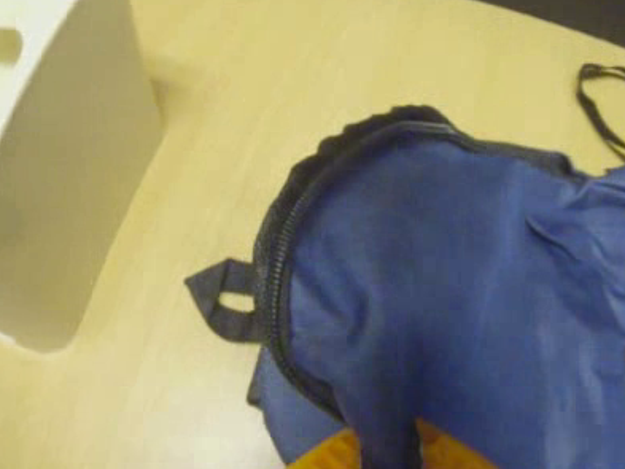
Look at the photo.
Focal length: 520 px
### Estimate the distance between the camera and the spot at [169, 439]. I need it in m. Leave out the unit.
0.324

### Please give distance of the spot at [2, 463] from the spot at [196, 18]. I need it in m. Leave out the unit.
0.520

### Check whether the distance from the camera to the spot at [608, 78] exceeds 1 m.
no

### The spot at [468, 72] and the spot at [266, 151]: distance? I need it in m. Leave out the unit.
0.220

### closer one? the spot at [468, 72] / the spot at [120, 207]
spot at [120, 207]

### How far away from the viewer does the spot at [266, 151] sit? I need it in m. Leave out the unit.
0.434

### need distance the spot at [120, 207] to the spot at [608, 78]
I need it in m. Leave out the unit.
0.504

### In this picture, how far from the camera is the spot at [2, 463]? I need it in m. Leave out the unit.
0.310

